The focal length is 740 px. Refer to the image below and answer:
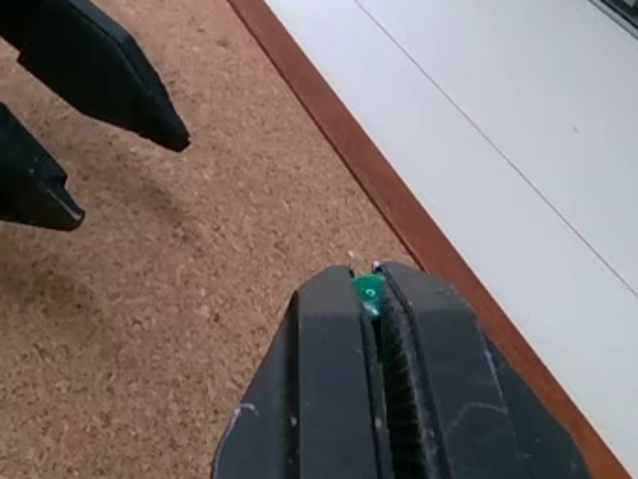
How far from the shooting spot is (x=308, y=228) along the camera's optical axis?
0.793ft

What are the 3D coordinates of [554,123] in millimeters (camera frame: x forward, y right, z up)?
(363, 114, 57)

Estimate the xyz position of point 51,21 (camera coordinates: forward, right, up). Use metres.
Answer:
(0.206, -0.076, 0.062)

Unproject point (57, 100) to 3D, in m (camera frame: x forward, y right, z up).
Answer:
(0.244, -0.088, 0.047)

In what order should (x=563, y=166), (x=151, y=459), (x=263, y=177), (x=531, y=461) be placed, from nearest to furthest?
(x=531, y=461) → (x=151, y=459) → (x=263, y=177) → (x=563, y=166)

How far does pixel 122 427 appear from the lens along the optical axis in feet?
0.563

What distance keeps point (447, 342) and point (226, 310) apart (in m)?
0.137

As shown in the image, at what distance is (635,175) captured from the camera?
353 millimetres

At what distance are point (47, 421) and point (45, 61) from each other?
4.25 inches

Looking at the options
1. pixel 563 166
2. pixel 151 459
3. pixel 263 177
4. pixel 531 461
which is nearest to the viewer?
pixel 531 461

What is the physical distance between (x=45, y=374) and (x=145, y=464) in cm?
3.3

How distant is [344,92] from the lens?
0.319m

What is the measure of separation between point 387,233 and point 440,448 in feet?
0.620

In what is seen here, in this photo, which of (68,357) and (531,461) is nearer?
(531,461)

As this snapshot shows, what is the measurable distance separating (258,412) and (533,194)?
26.3 cm

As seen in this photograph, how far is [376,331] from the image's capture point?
8.4 centimetres

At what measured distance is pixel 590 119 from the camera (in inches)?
14.89

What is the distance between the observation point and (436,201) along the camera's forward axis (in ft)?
0.942

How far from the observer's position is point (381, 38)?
365mm

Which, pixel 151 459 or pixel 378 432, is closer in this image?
pixel 378 432

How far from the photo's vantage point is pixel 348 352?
0.073 metres

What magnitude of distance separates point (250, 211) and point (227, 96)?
6.1cm

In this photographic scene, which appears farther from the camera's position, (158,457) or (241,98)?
(241,98)
